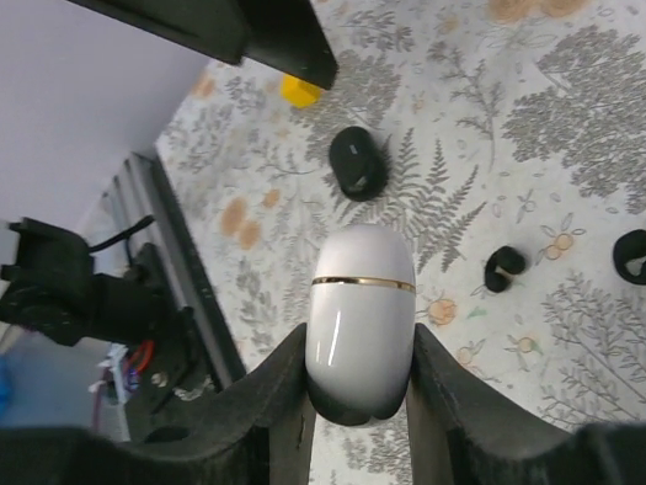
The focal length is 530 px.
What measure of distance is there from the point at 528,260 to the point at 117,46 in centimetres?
60.4

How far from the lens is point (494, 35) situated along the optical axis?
36.3 cm

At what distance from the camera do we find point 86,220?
2.645ft

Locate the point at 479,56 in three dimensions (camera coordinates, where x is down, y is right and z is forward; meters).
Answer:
(-0.129, 0.109, 0.366)

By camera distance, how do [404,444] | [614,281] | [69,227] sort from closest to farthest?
[614,281] → [404,444] → [69,227]

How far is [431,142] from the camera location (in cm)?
36.9

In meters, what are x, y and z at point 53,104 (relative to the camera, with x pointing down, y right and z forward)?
(-0.173, -0.337, 0.702)

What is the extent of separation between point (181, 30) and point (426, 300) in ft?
0.702

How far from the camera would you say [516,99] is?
0.330 meters

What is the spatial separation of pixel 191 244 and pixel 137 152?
28.1 centimetres

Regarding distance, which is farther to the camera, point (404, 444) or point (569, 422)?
point (404, 444)

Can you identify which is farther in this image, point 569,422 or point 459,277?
point 459,277

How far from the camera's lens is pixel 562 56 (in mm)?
316

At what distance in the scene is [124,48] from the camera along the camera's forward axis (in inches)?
27.51

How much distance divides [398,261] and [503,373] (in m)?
0.196

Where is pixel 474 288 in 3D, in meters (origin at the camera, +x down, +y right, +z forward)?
(0.027, 0.089, 0.305)

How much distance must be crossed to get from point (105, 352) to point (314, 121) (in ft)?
1.180

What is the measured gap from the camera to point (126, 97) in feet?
2.404

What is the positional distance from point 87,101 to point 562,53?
604mm

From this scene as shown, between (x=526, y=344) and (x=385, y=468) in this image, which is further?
(x=385, y=468)

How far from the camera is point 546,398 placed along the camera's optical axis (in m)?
0.253

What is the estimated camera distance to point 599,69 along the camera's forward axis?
296 mm

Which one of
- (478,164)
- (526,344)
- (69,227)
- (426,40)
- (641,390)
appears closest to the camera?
(641,390)
